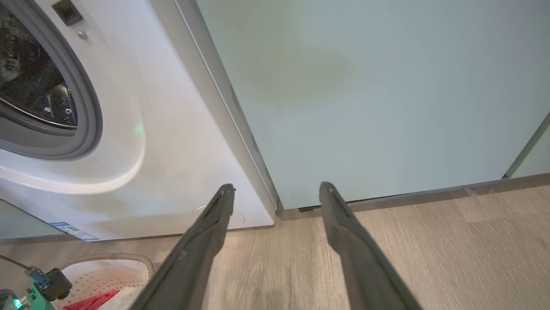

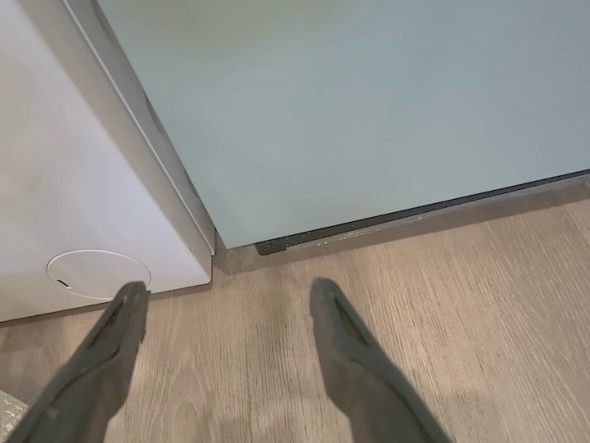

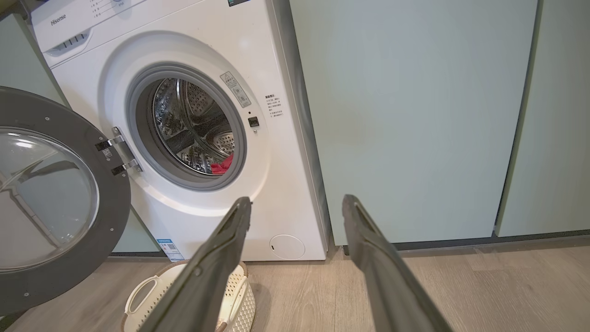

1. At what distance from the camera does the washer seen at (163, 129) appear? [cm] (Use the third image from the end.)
27.7 cm
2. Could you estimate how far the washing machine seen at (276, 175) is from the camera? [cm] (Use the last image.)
56.8 cm
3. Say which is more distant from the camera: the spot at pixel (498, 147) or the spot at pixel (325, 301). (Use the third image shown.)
The spot at pixel (325, 301)
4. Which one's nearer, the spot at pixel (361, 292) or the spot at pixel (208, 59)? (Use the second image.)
The spot at pixel (208, 59)
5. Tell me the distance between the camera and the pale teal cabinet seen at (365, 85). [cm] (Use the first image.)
23.4 cm
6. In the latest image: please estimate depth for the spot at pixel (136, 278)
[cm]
86.1 cm
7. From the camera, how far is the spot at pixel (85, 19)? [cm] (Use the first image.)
18.7 cm
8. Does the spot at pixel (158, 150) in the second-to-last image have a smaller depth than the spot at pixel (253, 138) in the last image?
Yep
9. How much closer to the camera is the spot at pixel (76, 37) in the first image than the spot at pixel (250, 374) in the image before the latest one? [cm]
20.6 cm
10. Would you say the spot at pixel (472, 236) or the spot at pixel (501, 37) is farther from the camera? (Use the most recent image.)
The spot at pixel (472, 236)
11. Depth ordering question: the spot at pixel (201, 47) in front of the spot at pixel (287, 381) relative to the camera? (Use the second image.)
Yep
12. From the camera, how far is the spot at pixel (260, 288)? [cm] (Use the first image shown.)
41.9 cm
